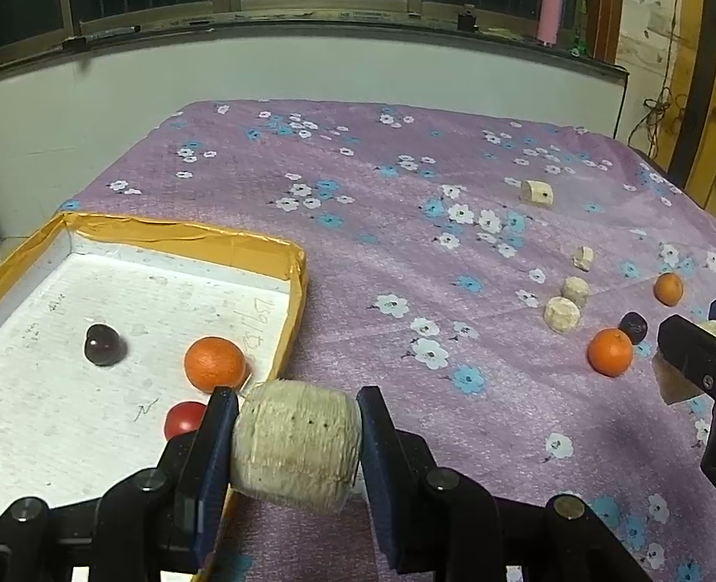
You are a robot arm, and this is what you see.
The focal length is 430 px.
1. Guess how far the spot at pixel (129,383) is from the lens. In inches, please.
Depth: 8.8 inches.
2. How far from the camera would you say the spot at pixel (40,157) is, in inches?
50.2 inches, roughly.
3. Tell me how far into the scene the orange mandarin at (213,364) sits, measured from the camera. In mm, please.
The orange mandarin at (213,364) sits about 214 millimetres away.
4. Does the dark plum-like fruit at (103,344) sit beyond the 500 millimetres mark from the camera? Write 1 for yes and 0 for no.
0
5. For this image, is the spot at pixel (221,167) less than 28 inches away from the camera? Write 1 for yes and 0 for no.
1
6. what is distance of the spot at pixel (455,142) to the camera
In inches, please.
22.2 inches, roughly.
